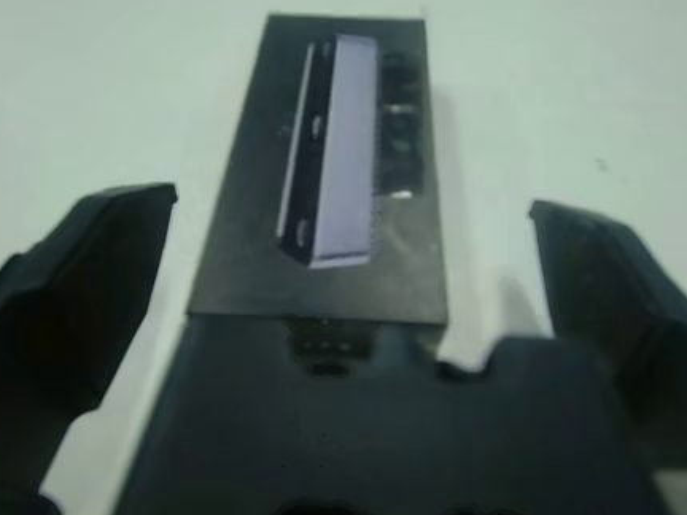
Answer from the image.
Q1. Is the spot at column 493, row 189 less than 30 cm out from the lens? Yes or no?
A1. yes

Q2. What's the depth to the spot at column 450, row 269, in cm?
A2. 13.1 cm.

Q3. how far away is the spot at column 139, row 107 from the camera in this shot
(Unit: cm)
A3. 16.9 cm or so.

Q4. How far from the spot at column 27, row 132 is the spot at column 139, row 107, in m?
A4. Roughly 0.038 m in a straight line.

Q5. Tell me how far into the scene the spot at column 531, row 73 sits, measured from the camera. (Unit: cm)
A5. About 17.7 cm from the camera.

